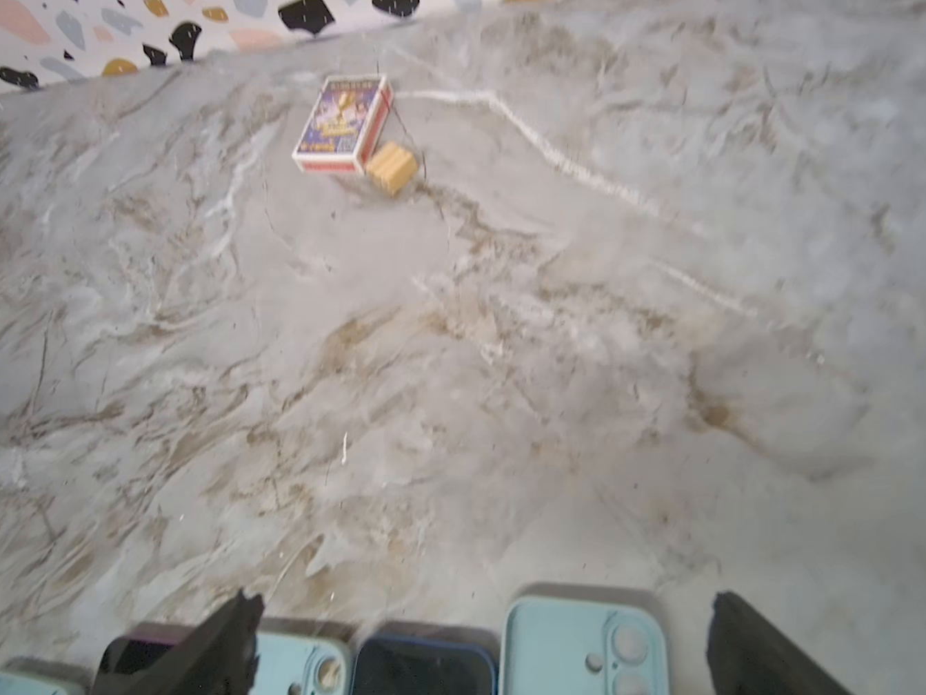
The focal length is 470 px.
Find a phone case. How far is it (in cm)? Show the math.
Pixel: (583, 688)
Edges: (500, 684), (668, 684)
Span in the image = 668 - 500 = 168 px
Actual span ~ 7.7 cm
Distance = focal length * actual span / span in the image = 470 * 7.7 / 168 = 21.5 cm
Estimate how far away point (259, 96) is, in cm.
45.6
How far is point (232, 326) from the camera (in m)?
0.344
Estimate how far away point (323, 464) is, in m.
0.286
